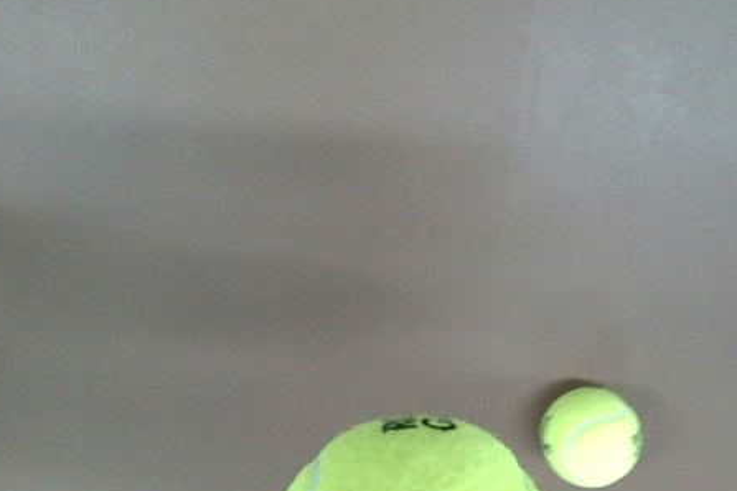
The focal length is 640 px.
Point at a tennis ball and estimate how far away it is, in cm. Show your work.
Location: (589, 429)
Endpoints: (569, 392), (614, 482)
Apparent size = √((614 - 569)² + (482 - 392)²) = 101 px
Physical size ≈ 6.6 cm
Depth = focal length · physical size / apparent size = 640 · 6.6 / 101 = 41.8 cm
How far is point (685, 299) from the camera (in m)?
0.448
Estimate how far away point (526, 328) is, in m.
0.459
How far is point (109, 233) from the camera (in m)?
0.453
